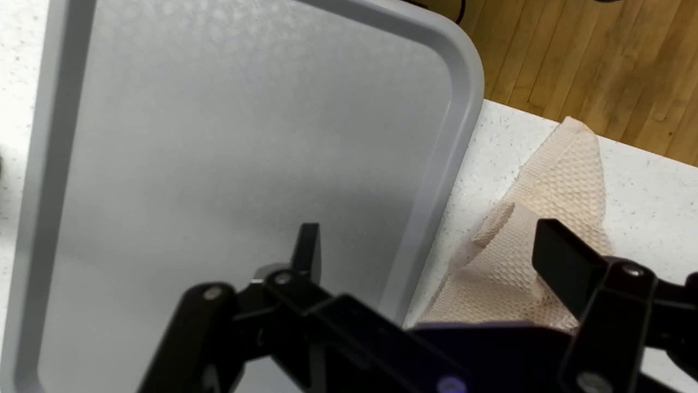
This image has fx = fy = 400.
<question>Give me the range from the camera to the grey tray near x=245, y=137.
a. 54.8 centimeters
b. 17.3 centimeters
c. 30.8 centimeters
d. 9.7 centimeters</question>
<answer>c. 30.8 centimeters</answer>
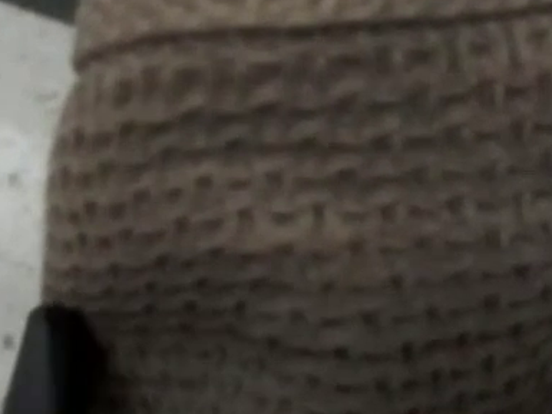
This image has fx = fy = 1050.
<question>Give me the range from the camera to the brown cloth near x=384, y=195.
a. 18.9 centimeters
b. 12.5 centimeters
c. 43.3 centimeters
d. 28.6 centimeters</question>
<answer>b. 12.5 centimeters</answer>
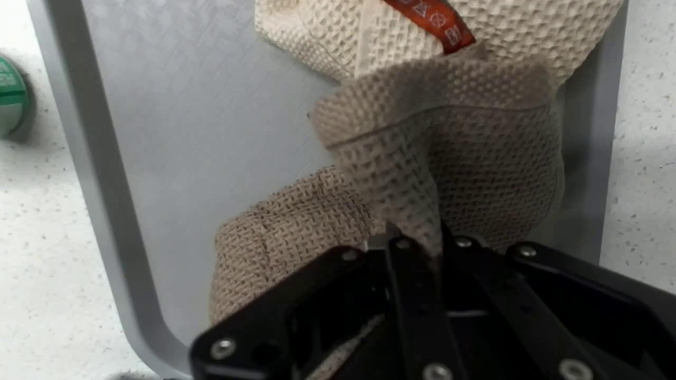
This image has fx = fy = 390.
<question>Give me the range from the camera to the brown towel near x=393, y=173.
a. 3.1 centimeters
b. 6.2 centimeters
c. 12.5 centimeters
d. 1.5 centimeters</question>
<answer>c. 12.5 centimeters</answer>
